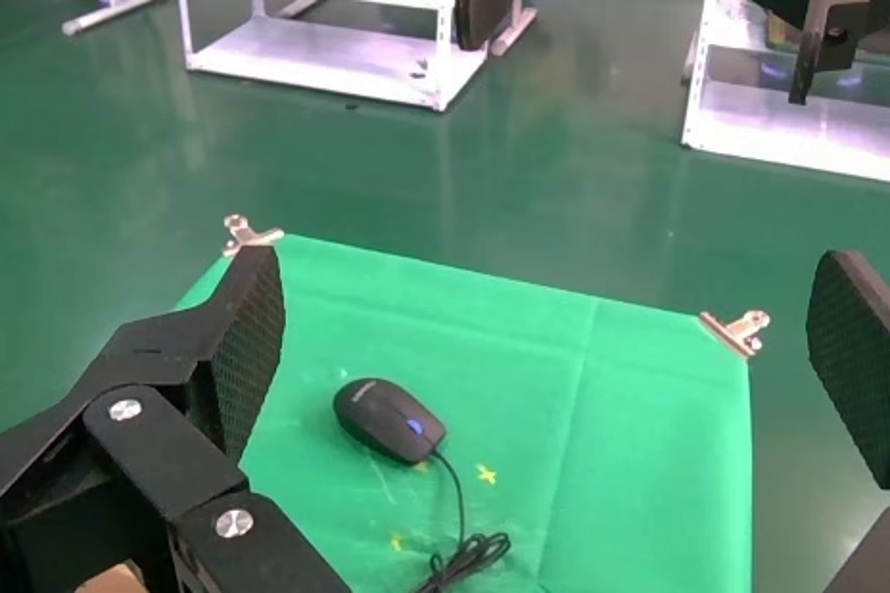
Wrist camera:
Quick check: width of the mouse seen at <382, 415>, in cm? 5.4 cm.
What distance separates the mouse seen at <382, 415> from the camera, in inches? 27.8 in.
